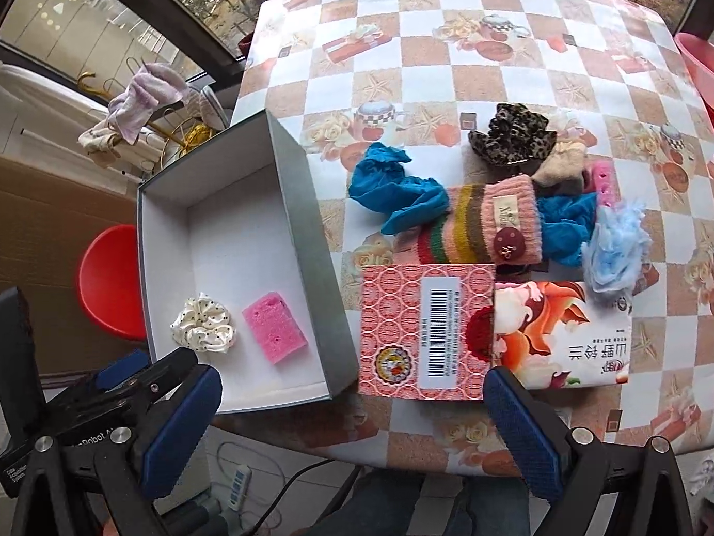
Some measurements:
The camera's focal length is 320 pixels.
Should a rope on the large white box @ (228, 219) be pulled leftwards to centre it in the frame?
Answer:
no
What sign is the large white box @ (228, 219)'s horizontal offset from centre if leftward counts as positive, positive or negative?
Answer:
positive
